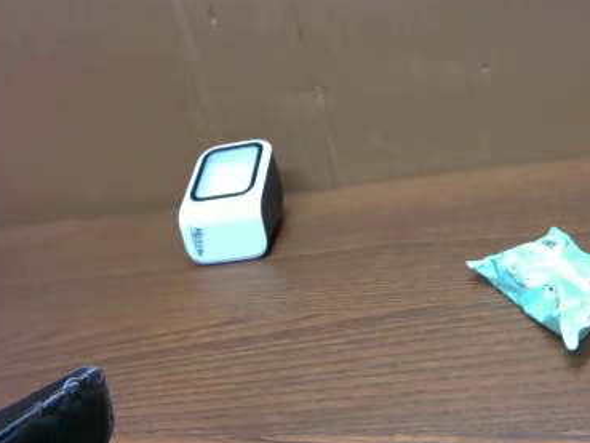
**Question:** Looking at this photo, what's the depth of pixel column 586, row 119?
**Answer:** Roughly 21.1 inches

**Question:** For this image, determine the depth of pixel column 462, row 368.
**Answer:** Roughly 13.1 inches

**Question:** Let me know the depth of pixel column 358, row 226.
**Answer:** Roughly 21.5 inches

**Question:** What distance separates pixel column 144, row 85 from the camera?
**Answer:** Roughly 26.4 inches

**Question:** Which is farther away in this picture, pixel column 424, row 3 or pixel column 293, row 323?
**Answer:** Pixel column 424, row 3

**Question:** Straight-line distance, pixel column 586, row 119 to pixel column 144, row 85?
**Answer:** Roughly 20.8 inches

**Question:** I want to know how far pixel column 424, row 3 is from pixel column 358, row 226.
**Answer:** Roughly 9.7 inches

